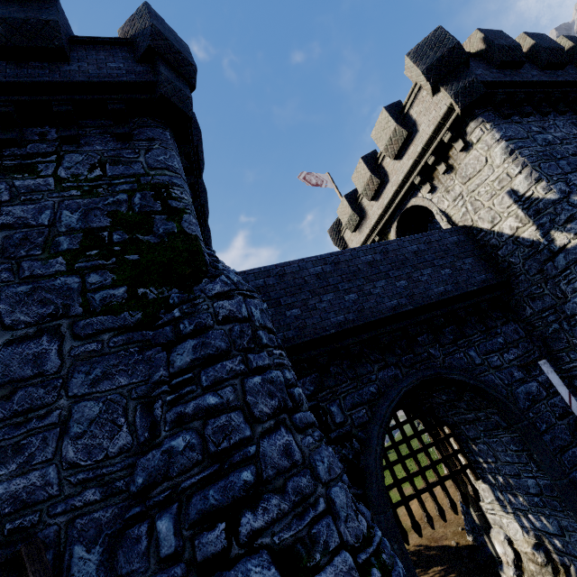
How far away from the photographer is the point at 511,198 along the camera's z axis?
9.45m

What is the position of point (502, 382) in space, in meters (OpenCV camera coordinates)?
(6.44, 2.83, 8.68)

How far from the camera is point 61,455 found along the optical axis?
3502 millimetres

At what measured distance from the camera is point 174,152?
21.4ft

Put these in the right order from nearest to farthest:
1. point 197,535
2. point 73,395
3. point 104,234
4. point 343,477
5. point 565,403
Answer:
point 197,535 < point 73,395 < point 343,477 < point 104,234 < point 565,403

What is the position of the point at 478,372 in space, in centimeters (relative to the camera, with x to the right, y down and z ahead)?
(573, 254, 870)

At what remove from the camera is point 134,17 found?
292 inches

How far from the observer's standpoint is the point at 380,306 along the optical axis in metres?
8.66

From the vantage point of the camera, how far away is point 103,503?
3357 mm

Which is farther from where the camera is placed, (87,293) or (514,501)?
(514,501)

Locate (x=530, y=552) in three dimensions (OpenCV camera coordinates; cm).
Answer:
(722, 787, 861)

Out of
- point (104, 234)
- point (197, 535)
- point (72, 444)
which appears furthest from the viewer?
point (104, 234)

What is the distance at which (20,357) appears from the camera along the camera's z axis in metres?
3.93

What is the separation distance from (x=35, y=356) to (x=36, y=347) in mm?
130

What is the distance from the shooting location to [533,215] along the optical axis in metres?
8.98

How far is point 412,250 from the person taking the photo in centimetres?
1001

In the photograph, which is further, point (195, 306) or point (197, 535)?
point (195, 306)

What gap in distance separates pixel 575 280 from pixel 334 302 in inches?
270

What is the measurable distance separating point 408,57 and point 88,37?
10323 millimetres

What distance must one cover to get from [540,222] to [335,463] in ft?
31.4

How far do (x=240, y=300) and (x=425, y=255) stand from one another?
7621 mm

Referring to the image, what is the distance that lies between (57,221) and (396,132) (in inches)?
489

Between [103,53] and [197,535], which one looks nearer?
[197,535]
